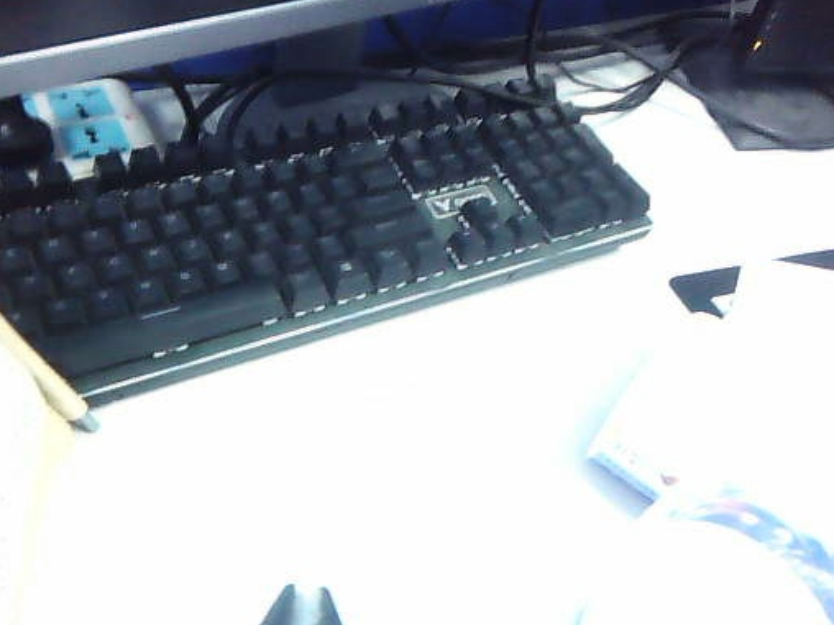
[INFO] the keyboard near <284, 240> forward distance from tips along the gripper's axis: 11.5 in
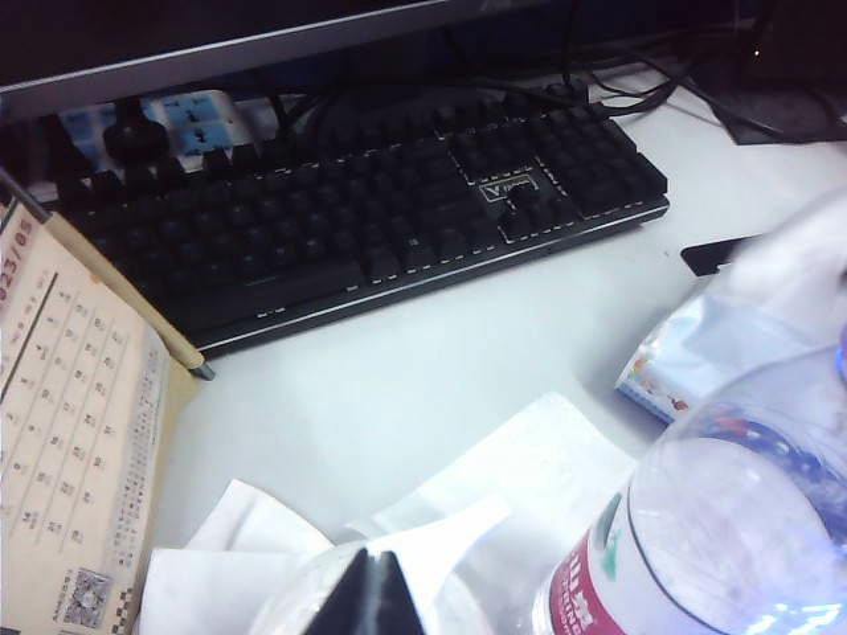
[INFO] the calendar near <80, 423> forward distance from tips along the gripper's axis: 4.8 in
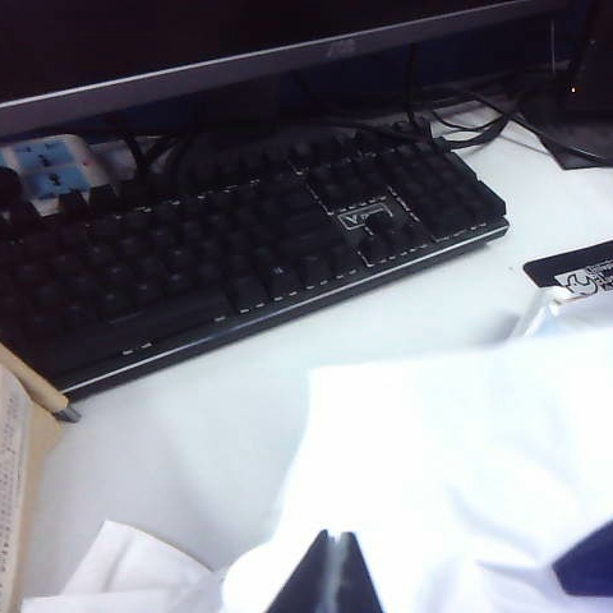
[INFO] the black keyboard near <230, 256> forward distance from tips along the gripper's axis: 11.1 in
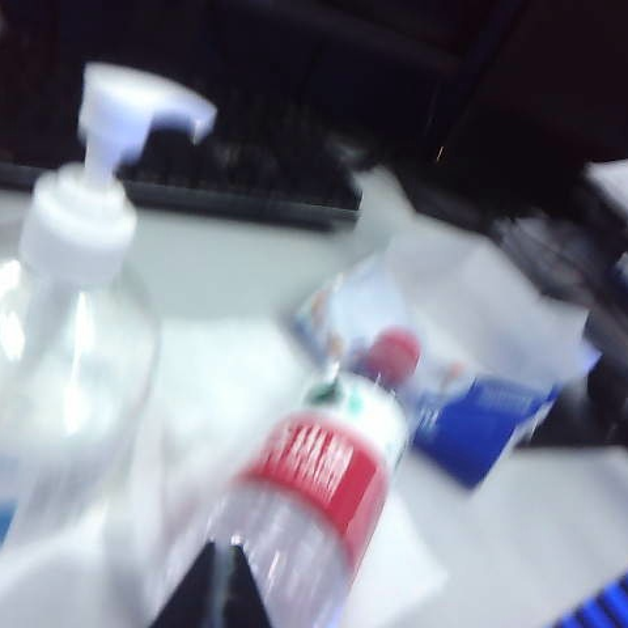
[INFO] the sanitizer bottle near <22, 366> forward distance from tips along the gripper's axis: 3.2 in
